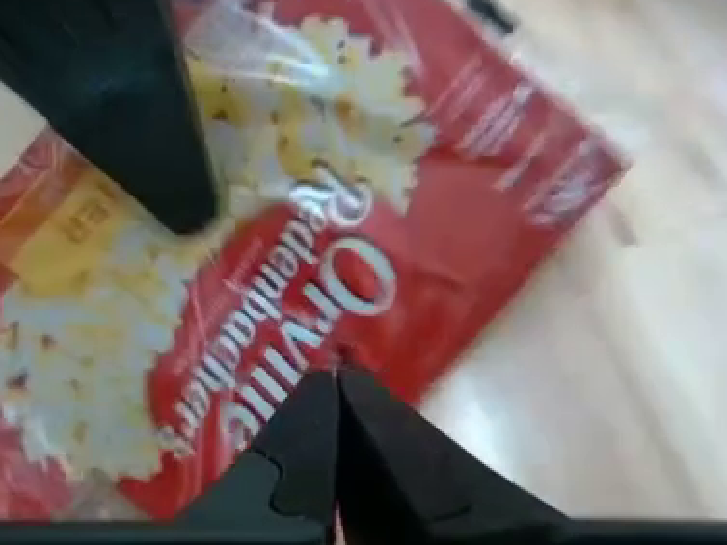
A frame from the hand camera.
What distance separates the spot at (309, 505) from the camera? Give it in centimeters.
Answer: about 6.0 centimeters
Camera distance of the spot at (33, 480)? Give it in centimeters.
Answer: about 11.9 centimeters
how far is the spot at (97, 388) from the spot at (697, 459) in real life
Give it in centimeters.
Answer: about 12.8 centimeters
